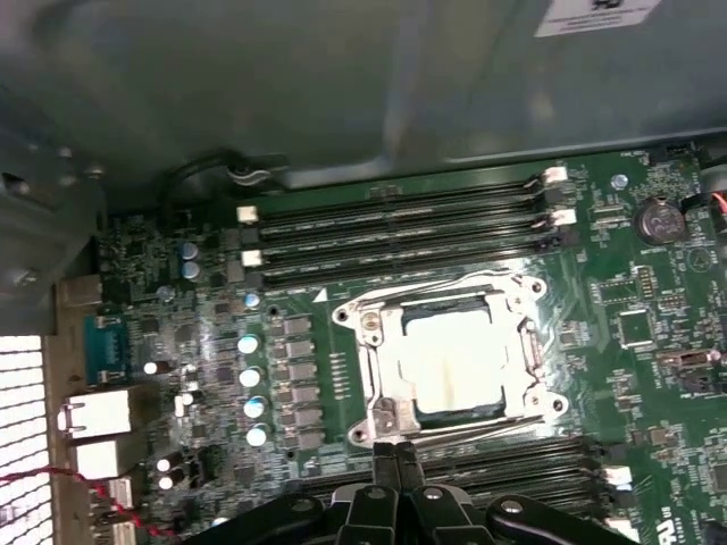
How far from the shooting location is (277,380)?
208 millimetres

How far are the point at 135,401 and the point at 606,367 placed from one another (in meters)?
0.213

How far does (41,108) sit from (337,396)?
15.4 cm

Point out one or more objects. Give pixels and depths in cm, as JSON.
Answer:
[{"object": "cpu cover", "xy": [383, 358], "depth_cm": 20.6}]

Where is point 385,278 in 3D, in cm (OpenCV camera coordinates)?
(1.1, 0.0, 21.5)

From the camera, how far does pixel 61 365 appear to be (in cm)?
18.2

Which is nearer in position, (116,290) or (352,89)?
(352,89)

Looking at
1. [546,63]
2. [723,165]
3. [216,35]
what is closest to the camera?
[216,35]

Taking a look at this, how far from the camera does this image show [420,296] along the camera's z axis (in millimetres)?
212

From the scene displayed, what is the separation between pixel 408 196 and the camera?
21.8 cm

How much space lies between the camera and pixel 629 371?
213 millimetres

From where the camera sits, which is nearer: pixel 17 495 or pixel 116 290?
pixel 17 495

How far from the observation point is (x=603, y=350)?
8.44 inches

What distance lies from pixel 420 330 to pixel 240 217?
96mm

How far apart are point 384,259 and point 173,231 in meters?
0.103

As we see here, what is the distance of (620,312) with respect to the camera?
217 mm

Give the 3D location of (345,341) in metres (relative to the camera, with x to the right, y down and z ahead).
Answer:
(-0.008, 0.029, 0.212)

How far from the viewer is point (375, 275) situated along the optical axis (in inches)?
8.46
